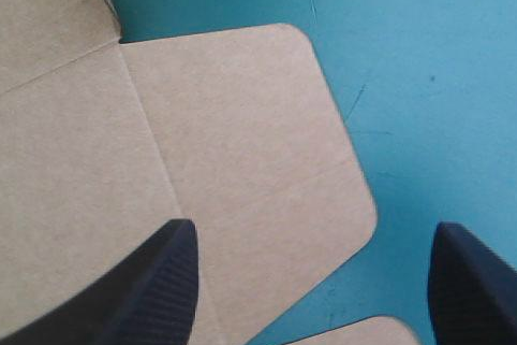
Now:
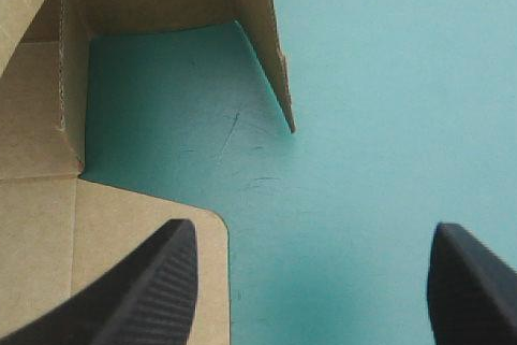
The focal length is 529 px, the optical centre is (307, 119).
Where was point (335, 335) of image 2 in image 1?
out of view
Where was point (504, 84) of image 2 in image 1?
out of view
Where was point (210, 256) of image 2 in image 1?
[312, 261]
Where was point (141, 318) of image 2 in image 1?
on the gripper
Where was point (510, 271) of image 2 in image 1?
on the gripper
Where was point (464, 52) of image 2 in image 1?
out of view
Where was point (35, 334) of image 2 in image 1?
on the gripper
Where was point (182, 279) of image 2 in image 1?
on the gripper
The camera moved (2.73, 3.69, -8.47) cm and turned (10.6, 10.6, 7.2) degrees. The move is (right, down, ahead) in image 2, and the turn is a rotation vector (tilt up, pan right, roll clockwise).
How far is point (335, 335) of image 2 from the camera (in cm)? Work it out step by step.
Match in image 1: out of view, so can't triangulate
Depth by eye ~ 32.8 cm
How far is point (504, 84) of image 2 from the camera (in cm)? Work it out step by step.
Match in image 1: out of view, so can't triangulate
Depth by eye ~ 37.3 cm
